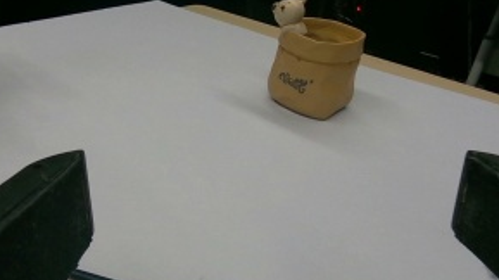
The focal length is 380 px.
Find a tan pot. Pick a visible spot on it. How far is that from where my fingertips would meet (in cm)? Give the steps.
Where the fingertips would meet: at (269, 161), depth: about 11.2 cm
Tan pot: at (316, 56), depth: about 32.8 cm
Ahead = object depth - fingertip depth = 32.8 - 11.2 = 21.6 cm
Right of the fingertips: about 5.9 cm
Down from the fingertips: about -7.9 cm
Total distance = sqrt(ahead^2 + right^2 + down^2) = sqrt(21.6^2 + 5.9^2 + (-7.9)^2) = 23.7 cm
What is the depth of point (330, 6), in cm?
190.1
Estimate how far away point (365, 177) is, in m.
0.29
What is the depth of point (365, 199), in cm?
27.0
